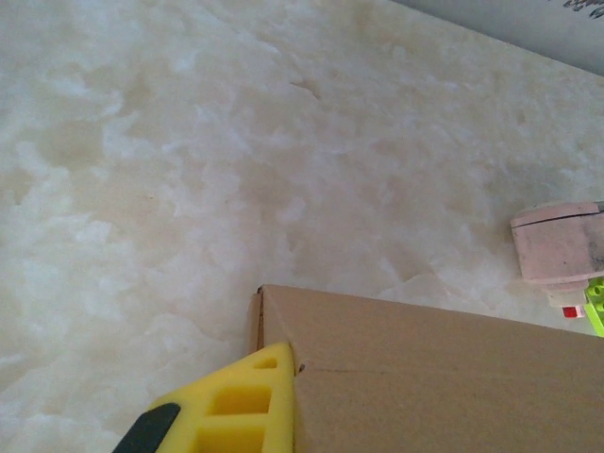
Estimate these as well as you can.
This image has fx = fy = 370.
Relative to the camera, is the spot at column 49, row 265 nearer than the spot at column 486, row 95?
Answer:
Yes.
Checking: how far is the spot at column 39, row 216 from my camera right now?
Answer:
Its depth is about 22.9 centimetres.
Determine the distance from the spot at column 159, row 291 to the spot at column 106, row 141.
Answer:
I get 10.8 centimetres.
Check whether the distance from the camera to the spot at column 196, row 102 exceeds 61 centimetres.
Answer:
No.
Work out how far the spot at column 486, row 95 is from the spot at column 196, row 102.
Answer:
My estimate is 27.8 centimetres.
